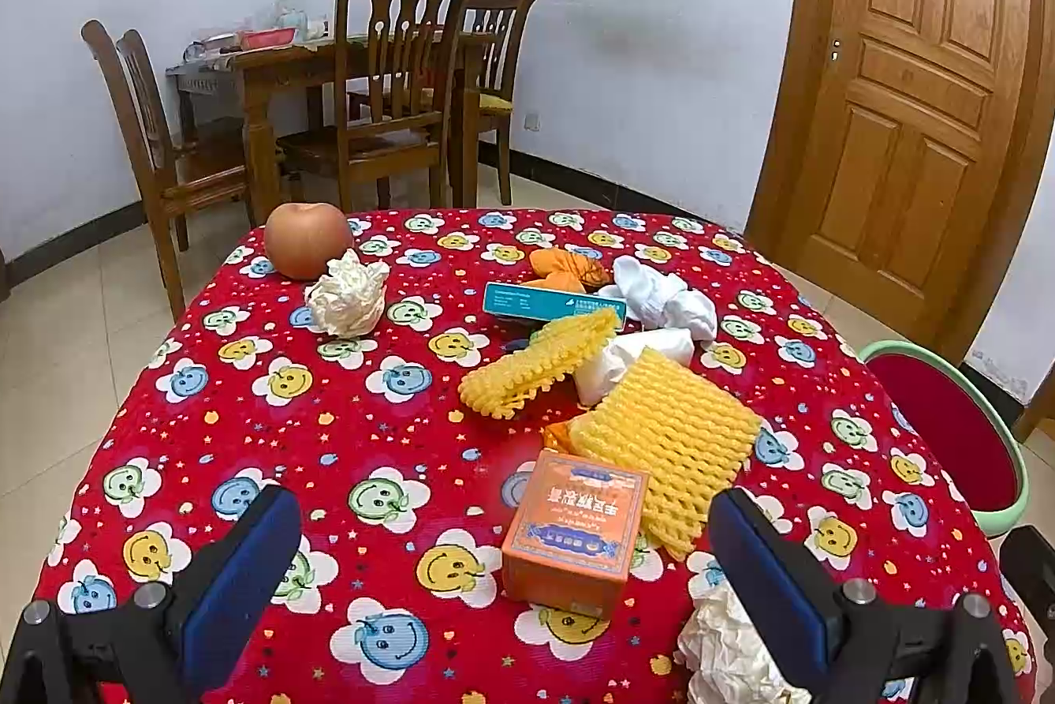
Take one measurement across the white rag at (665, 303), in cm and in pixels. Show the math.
Actual size ≈ 8.3 cm
Opposite edges: (613, 275), (716, 330)
Size in the image = √((716 − 613)² + (330 − 275)²) = 117 px
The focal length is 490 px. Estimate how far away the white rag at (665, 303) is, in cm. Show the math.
Depth = focal length × actual size / size in the image = 490 × 8.3 / 117 = 34.8 cm
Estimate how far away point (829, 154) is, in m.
1.425
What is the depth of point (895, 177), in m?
1.262
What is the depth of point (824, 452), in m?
0.251
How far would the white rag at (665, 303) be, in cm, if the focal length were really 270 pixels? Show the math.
Depth = focal length × actual size / size in the image = 270 × 8.3 / 117 = 19.2 cm
